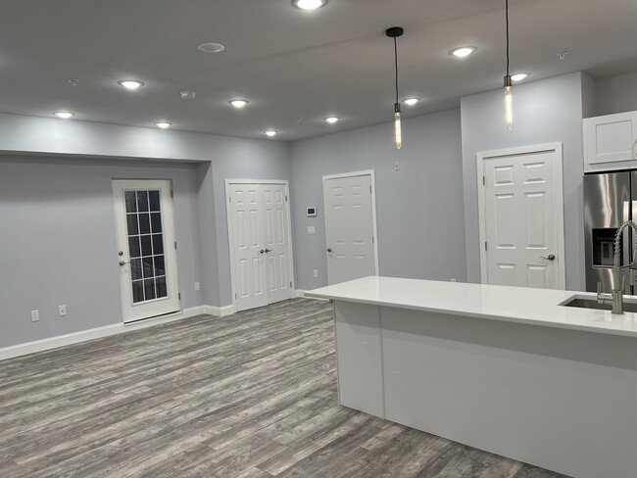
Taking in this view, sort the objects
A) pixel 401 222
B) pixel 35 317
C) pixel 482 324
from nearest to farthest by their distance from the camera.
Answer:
pixel 482 324 < pixel 35 317 < pixel 401 222

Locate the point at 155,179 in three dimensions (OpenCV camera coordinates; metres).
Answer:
(-2.31, -0.84, 6.39)

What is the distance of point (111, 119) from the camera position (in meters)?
5.30

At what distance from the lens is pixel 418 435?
2.88 m

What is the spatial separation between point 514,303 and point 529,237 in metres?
2.35

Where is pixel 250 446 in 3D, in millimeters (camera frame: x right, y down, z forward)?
(-432, 1316, 2869)

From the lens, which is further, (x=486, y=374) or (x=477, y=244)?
(x=477, y=244)

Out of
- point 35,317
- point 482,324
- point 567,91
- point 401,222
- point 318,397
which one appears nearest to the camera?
point 482,324

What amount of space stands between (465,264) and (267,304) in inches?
127

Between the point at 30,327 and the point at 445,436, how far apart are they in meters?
4.76

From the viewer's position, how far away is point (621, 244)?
13.1 feet

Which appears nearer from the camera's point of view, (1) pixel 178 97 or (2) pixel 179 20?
(2) pixel 179 20

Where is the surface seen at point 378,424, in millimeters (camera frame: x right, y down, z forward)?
(408, 1256, 3057)

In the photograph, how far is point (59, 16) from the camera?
2570 mm

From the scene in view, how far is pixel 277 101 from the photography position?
15.9 feet

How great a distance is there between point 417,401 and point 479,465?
1.75ft

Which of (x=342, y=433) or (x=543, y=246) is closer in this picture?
(x=342, y=433)

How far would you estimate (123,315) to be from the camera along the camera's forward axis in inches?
239

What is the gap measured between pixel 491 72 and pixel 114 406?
435 cm

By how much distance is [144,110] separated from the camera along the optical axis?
4.91 m

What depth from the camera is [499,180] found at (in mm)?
4793

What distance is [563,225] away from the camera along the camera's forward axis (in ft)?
14.5

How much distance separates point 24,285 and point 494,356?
508cm
